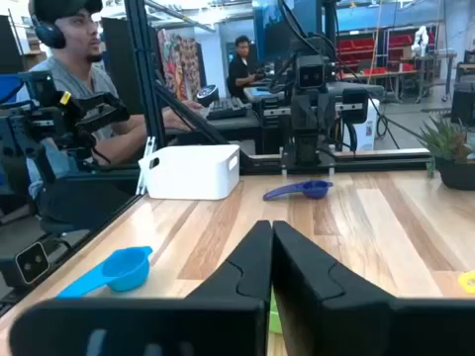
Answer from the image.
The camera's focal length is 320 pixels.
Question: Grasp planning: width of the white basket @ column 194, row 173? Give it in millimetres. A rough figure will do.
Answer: Approximately 202 millimetres.

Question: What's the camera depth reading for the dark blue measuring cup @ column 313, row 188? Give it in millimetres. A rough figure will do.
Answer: Approximately 626 millimetres.

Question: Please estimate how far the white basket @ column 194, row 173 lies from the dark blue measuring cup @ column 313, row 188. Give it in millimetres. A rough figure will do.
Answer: Approximately 235 millimetres.

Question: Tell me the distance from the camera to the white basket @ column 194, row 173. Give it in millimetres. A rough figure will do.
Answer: Approximately 636 millimetres.

